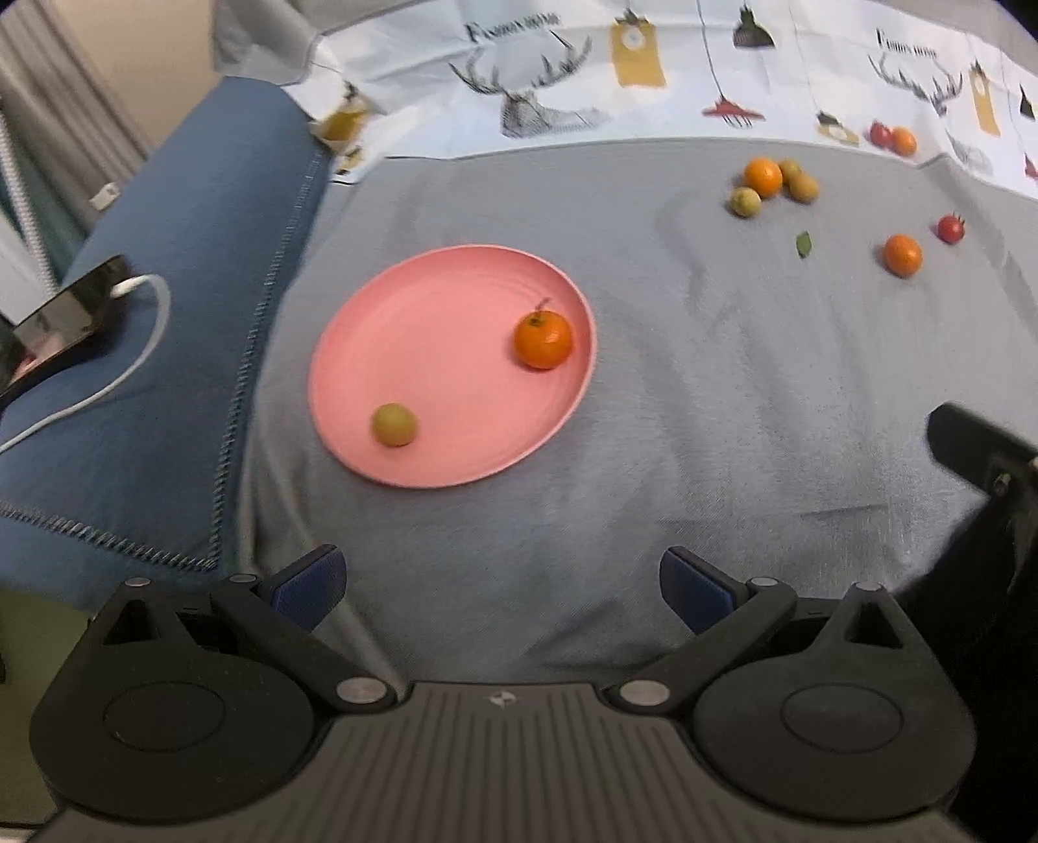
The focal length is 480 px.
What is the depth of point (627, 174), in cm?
41.1
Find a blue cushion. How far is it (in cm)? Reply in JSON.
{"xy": [205, 292], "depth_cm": 29.7}
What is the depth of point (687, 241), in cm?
36.0
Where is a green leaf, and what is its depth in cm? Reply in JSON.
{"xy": [803, 243], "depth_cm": 33.7}
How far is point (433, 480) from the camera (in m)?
0.288
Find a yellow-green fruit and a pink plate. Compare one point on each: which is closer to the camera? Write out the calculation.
Yellow-green fruit: pixel (394, 425), depth: about 30.3 cm
Pink plate: pixel (416, 324), depth: about 35.5 cm
Compare the depths: 30.3 < 35.5
Closer to the camera: yellow-green fruit
